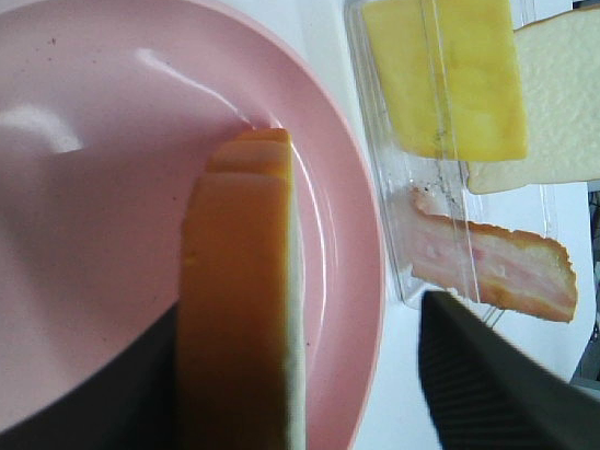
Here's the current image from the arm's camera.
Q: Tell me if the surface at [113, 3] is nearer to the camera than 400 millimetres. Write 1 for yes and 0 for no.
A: 1
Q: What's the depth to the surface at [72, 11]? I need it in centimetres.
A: 14.3 centimetres
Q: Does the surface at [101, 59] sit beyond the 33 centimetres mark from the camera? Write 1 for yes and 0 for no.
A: 0
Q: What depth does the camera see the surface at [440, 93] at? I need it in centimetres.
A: 25.0 centimetres
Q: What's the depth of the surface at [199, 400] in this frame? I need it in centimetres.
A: 8.5 centimetres
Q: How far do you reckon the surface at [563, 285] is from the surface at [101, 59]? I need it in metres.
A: 0.210 metres
